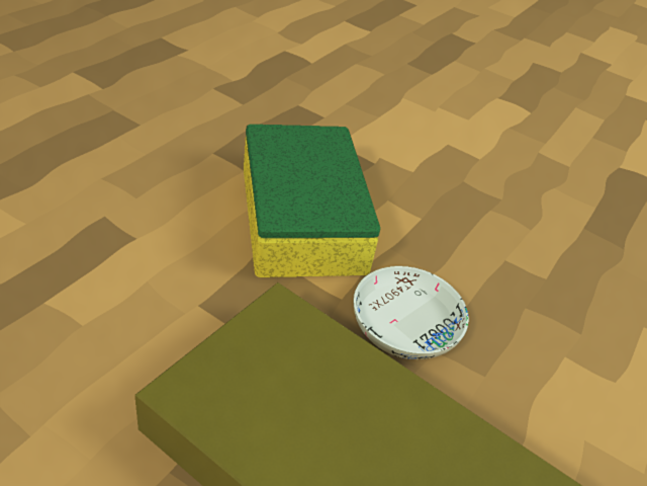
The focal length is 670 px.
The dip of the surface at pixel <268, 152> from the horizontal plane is 0 degrees.
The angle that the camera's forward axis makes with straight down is 48 degrees.
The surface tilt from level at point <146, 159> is 0 degrees.
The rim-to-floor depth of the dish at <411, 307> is 0.9 cm.
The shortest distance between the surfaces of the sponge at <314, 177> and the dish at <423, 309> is 0.6 cm.
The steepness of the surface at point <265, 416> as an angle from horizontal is 0 degrees.
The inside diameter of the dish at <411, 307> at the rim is 5.4 cm.
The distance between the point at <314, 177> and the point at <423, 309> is 8.8 cm.
